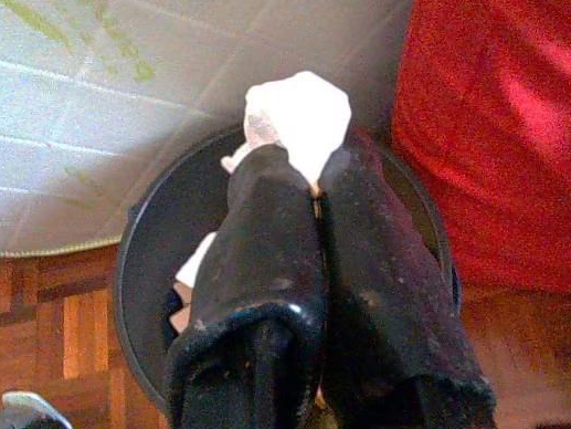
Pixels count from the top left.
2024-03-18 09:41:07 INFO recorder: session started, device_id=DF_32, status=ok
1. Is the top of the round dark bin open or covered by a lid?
open
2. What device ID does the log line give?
DF_32
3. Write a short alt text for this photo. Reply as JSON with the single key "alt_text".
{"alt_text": "Black gripper fingers holding a crumpled white tissue over a dark round bin, with red fabric to the right"}
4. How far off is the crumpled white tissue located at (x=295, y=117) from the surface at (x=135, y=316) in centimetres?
Straight-line distance, the surface at (x=135, y=316) to the crumpled white tissue located at (x=295, y=117): 35.9 centimetres.
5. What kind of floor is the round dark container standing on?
a wooden parquet floor
